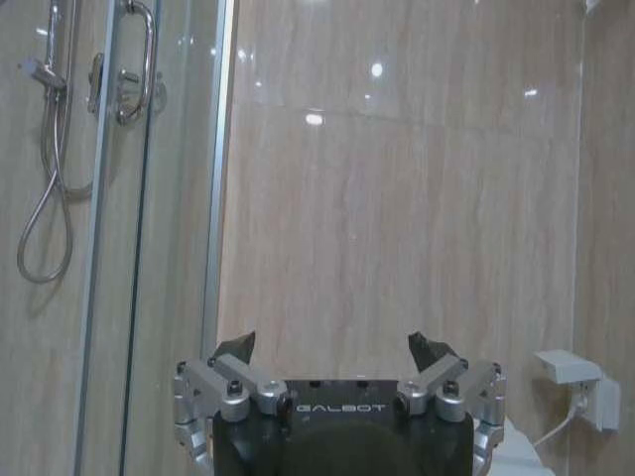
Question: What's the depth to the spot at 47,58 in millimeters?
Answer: Around 907 millimetres

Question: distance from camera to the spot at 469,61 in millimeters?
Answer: Around 970 millimetres

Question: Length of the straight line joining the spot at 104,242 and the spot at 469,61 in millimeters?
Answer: Around 1018 millimetres

